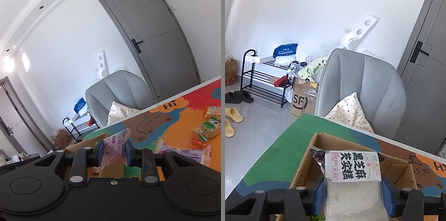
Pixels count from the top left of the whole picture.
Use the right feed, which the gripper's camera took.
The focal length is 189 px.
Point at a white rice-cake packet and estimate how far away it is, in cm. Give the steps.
Pixel: (354, 183)
Opposite edges: (326, 189), (380, 186)
Span in pixels = sqrt((380 - 326)^2 + (189 - 186)^2) = 54 px
Actual span: about 3.8 cm
Depth = focal length * actual span / span in pixels = 189 * 3.8 / 54 = 13.3 cm
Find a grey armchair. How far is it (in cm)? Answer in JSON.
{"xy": [369, 85], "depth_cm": 88.1}
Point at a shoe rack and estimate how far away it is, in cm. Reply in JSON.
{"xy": [262, 77], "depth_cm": 189.0}
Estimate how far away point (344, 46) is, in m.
1.559
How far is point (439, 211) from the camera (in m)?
0.091
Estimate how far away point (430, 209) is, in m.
0.094
